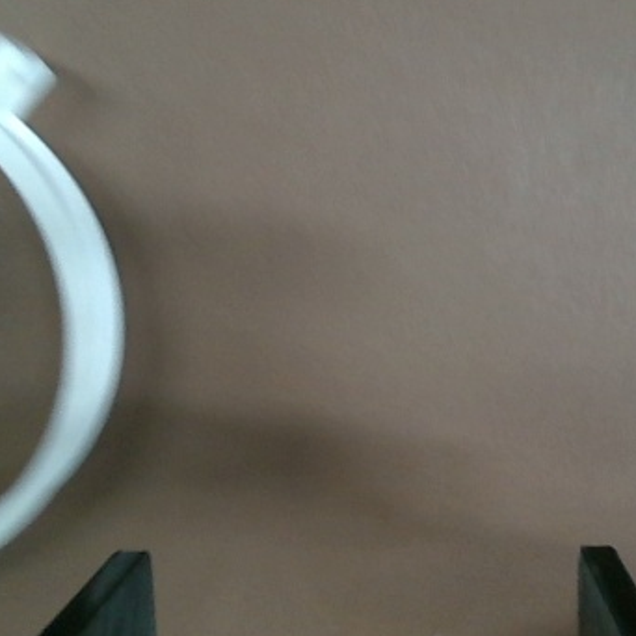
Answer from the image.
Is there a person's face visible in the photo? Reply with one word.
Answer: No
Please say if the point near (73, 320) is on the left or right of the tool. Answer in a sentence.
Answer: In the photo, the point near (73, 320) is found to the left of the gripper.
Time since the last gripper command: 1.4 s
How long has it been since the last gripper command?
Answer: It has been 1.4 seconds since the last gripper command.
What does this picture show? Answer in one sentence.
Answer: It shows a curved white object, partly out of frame, against a plain brown surface, with two dark gripper tips at the bottom edge.
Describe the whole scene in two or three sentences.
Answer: A plain brownish surface with soft shadows fills most of the view. A white, ring-like curved object with a small block-shaped part at its top is cut off by the left edge. Two dark gripper fingertips poke in at the bottom, one toward the left and one at the right.
